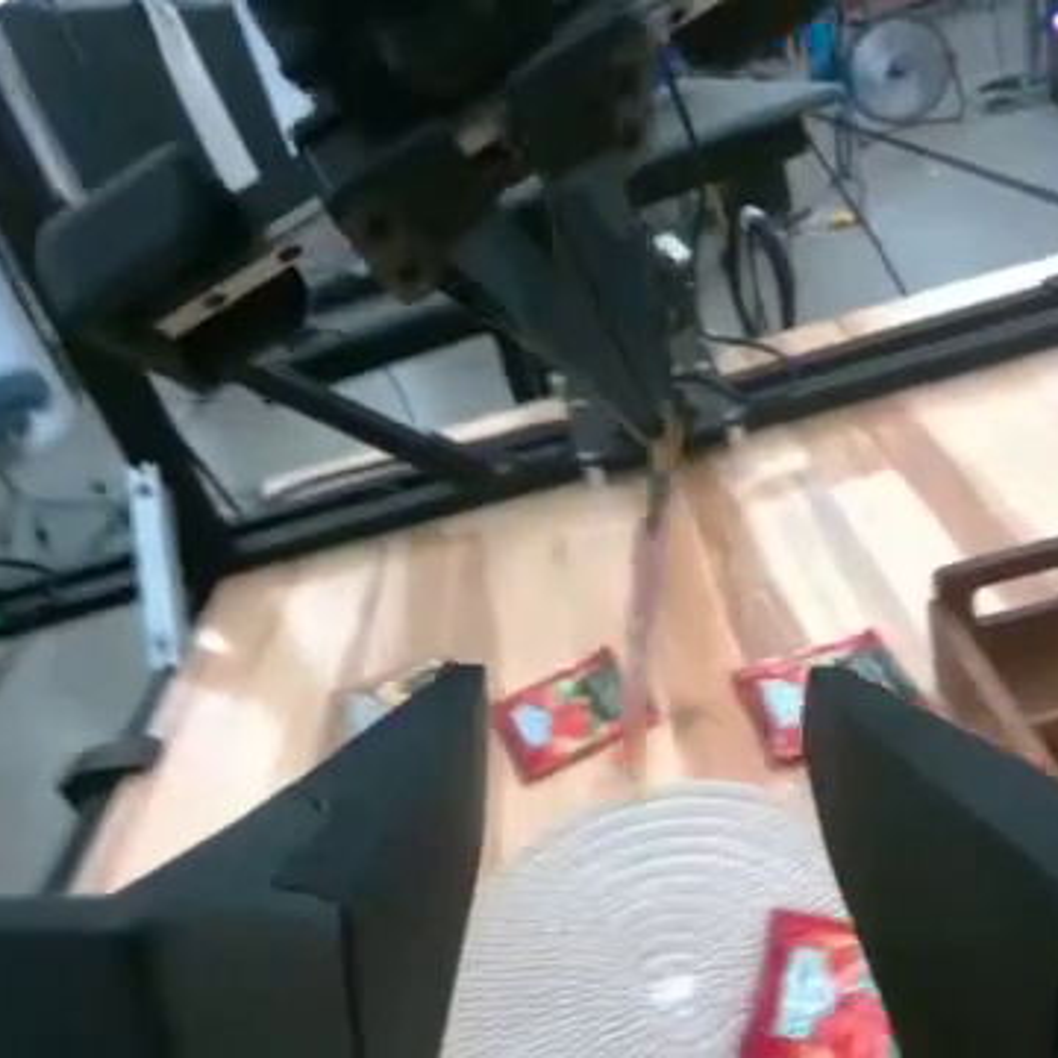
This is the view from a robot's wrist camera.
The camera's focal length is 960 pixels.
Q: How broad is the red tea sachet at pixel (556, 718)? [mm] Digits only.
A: 65
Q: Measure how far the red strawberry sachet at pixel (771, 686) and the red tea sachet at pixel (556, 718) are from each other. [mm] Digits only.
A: 110
